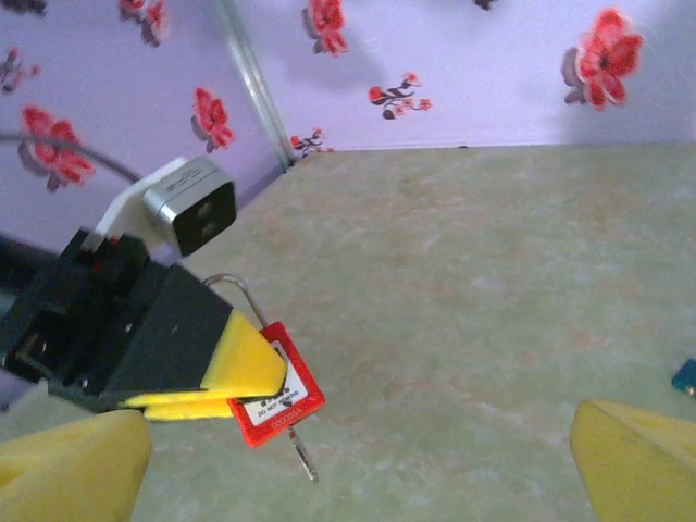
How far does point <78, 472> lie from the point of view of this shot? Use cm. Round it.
Roughly 7 cm.
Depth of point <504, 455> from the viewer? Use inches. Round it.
12 in or so.
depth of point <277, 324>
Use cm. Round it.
It's roughly 21 cm from the lens.
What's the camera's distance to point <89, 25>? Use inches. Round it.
Depth: 24 in.
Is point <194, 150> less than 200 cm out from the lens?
yes
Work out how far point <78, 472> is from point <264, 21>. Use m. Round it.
The distance is about 0.84 m.
